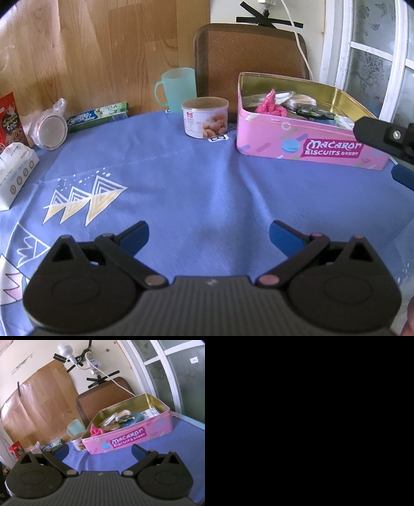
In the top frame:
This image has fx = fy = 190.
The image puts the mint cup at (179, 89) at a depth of 39.5 cm.
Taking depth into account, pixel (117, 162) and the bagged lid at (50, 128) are 24.5 cm apart.
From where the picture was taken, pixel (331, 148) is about 24.7 cm away.
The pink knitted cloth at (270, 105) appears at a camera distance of 26.3 cm.
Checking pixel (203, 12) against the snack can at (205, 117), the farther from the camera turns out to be pixel (203, 12).
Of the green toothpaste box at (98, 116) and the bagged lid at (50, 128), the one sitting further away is the green toothpaste box.
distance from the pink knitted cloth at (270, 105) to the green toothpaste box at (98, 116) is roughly 40.3 cm
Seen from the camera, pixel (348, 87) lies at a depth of 48.4 cm.
